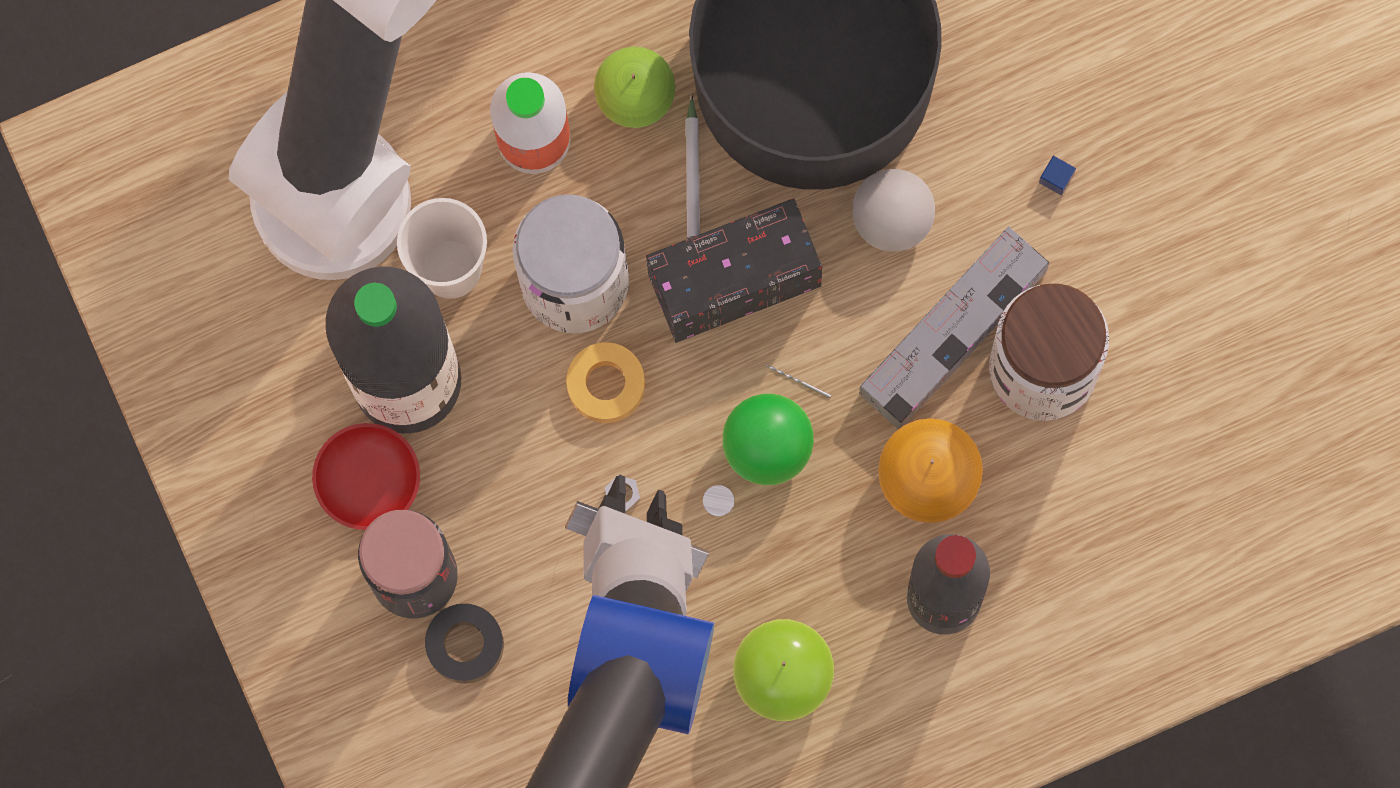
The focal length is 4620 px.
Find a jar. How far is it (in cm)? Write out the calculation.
Pixel: (408, 563)
Endpoints: (370, 586), (446, 541)
Apparent span = sqrt((446 - 370)**2 + (586 - 541)**2) = 88 px
True span ~ 6.8 cm
Depth = focal length * true span / apparent span = 4620 * 6.8 / 88 = 357.0 cm
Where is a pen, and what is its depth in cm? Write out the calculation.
Pixel: (692, 171)
Endpoints: (691, 94), (693, 236)
Apparent span = sqrt((693 - 691)**2 + (236 - 94)**2) = 142 px
True span ~ 11.8 cm
Depth = focal length * true span / apparent span = 4620 * 11.8 / 142 = 383.9 cm
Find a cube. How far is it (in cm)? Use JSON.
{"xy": [1057, 175], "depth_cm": 372.4}
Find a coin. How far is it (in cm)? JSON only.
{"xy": [718, 500], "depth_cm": 370.0}
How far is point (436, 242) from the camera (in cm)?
373.4
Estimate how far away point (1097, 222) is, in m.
3.739
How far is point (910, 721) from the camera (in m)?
3.668
